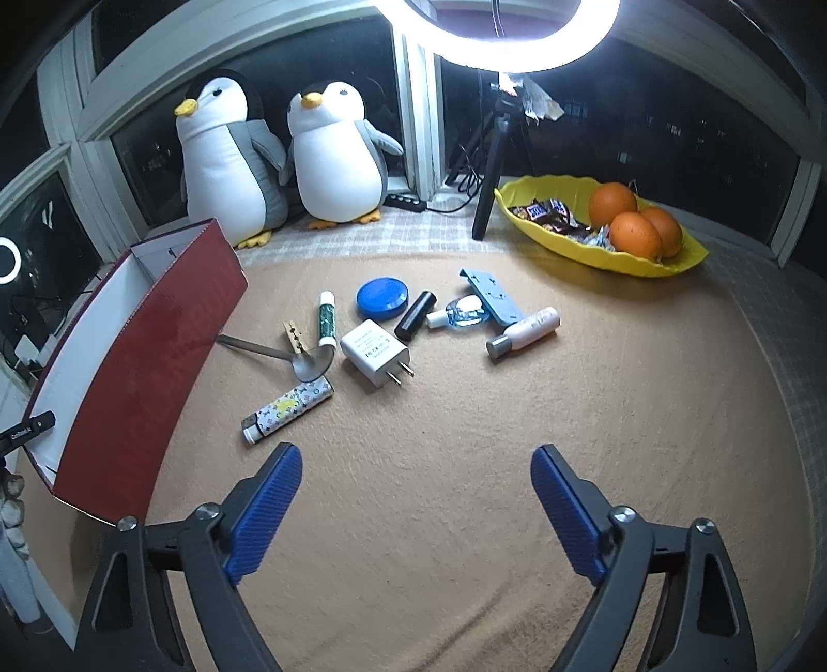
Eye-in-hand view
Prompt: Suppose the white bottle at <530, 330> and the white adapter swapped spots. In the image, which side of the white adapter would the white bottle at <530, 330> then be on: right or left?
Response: left

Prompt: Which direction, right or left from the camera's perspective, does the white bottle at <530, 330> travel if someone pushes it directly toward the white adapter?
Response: left

